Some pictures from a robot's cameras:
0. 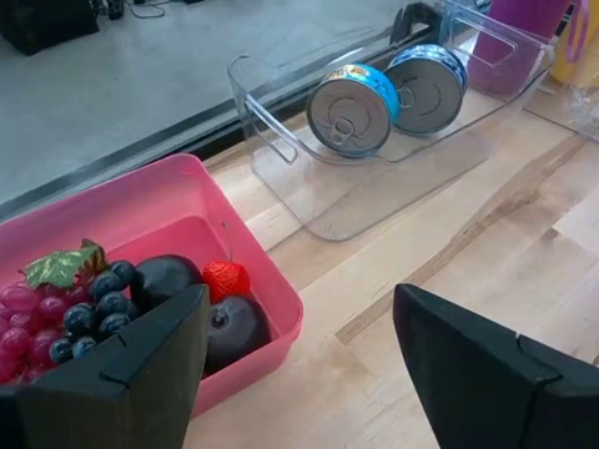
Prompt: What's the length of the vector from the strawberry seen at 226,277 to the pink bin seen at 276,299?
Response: The vector from the strawberry seen at 226,277 to the pink bin seen at 276,299 has a length of 4.0 centimeters.

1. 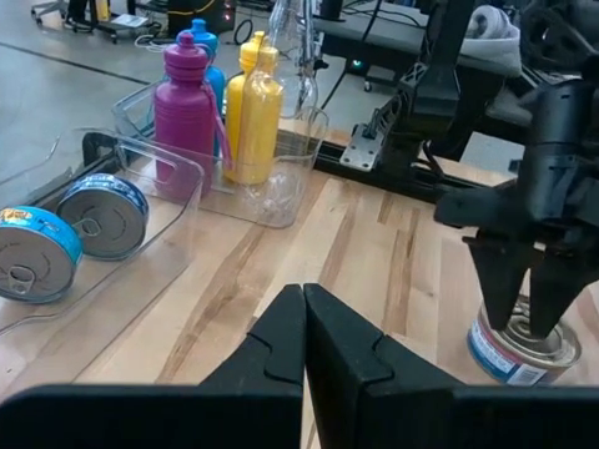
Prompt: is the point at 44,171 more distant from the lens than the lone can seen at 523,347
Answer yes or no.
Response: yes

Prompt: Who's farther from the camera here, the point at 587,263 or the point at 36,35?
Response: Between the point at 36,35 and the point at 587,263, the one that lies farther from the camera is the point at 36,35.

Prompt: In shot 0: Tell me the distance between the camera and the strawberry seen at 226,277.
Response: The depth at the strawberry seen at 226,277 is 28.8 centimeters.

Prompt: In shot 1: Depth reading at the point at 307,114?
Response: As far as I can tell, the point at 307,114 is 50.9 centimeters from the camera.

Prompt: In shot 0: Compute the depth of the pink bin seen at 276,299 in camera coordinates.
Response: The camera sees the pink bin seen at 276,299 at a depth of 28.1 centimeters.

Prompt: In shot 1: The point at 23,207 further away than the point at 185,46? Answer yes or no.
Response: no

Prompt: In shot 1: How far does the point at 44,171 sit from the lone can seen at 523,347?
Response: distance from the lone can seen at 523,347 to the point at 44,171 is roughly 58.2 centimeters

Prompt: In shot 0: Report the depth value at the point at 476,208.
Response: Along the camera's viewing axis, the point at 476,208 is 39.3 centimeters out.

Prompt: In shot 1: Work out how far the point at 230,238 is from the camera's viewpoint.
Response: Along the camera's viewing axis, the point at 230,238 is 47.7 centimeters out.

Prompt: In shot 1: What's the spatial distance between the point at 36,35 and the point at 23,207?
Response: Between the point at 36,35 and the point at 23,207, the distance is 462.1 centimeters.

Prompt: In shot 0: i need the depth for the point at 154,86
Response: The point at 154,86 has a depth from the camera of 201.7 centimeters.

